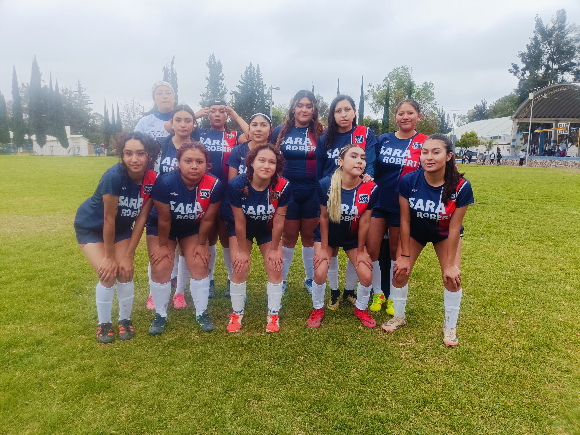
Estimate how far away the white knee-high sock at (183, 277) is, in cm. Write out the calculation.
Edge pixels: (184, 256), (181, 293)
True span ≈ 29.5 cm
Apparent span = √((184 − 181)² + (293 − 256)²) = 37 px
Focal length ≈ 420 px
Distance = focal length × true span ÷ apparent span = 420 × 29.5 ÷ 37 = 334.9 cm
